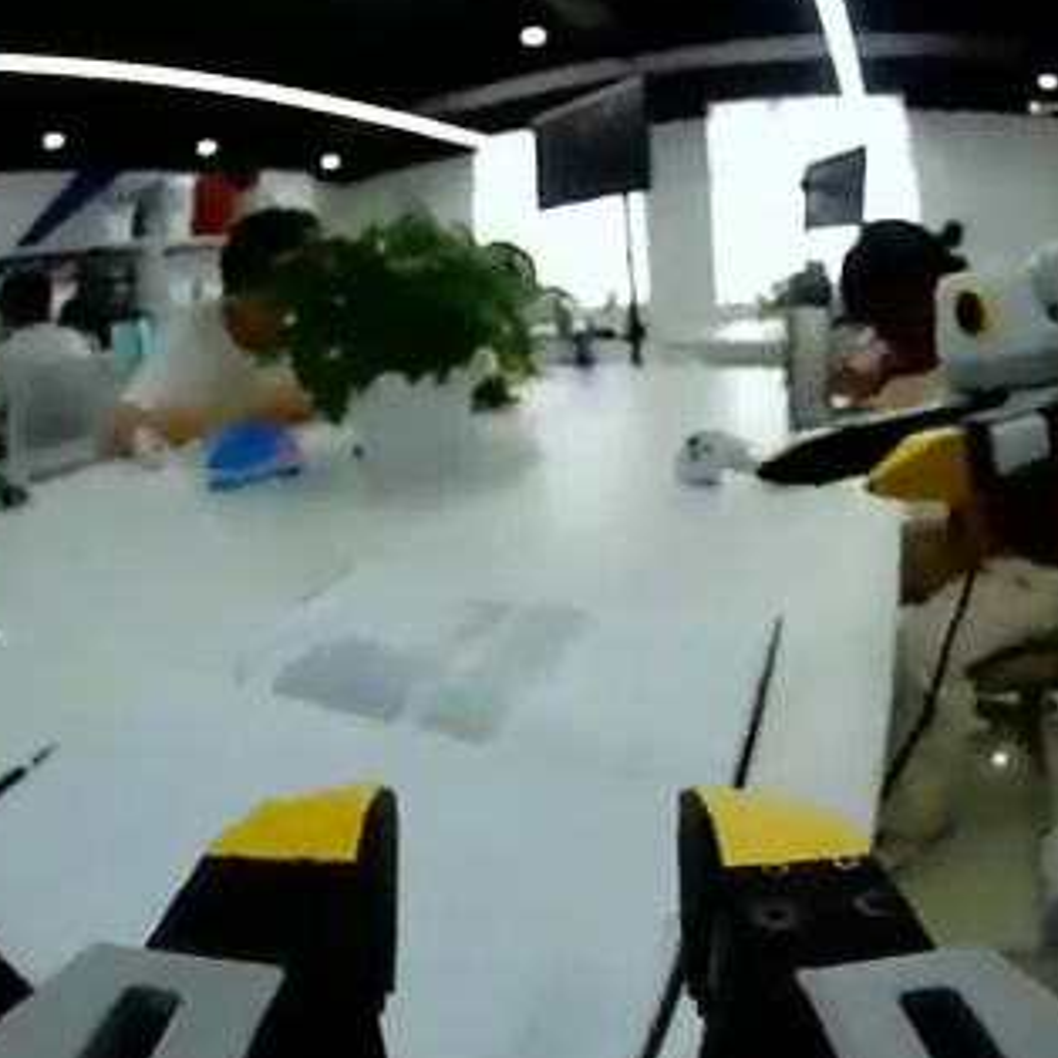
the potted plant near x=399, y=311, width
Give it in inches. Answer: 10.0
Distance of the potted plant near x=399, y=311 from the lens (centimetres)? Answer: 73.4
